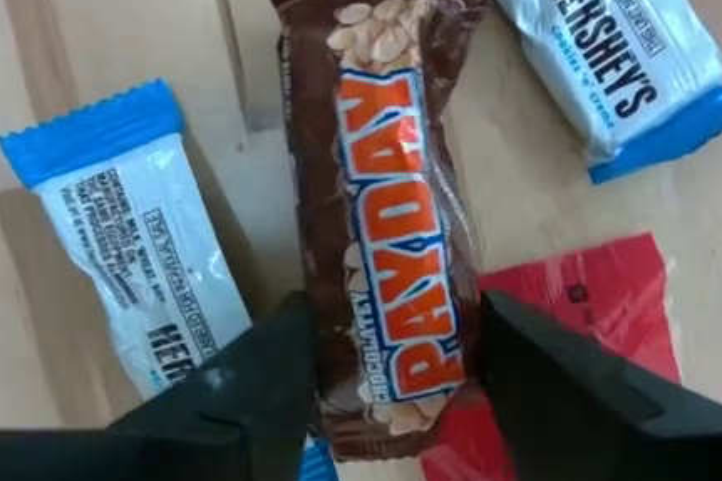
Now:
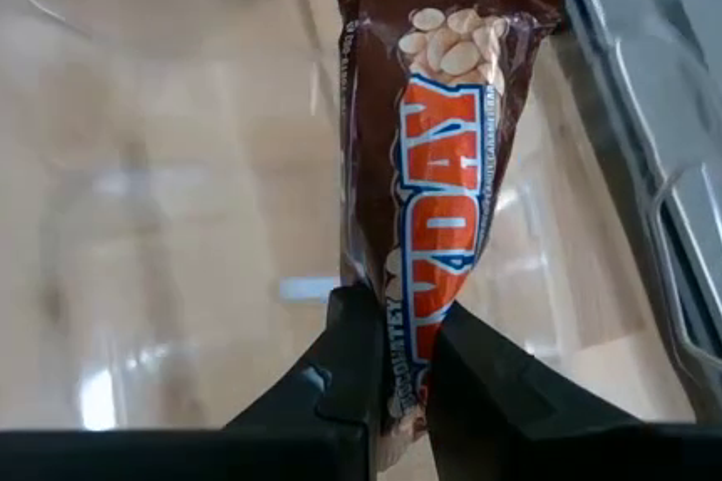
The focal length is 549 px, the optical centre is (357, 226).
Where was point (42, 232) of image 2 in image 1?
out of view
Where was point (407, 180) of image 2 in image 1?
moved
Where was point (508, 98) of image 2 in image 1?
moved
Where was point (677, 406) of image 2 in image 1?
out of view
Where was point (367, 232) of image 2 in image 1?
moved
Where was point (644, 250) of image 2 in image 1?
out of view
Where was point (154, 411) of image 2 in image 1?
out of view
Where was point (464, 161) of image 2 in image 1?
moved
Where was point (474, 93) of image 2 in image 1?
moved
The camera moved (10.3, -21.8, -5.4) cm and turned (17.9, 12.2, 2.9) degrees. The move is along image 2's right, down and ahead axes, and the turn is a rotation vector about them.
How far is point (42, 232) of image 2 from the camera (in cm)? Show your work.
In image 1: out of view, so can't triangulate
Estimated depth ≈ 22.8 cm
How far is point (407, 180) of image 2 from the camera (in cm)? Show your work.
In image 1: it moved, so can't triangulate
Estimated depth ≈ 8.1 cm
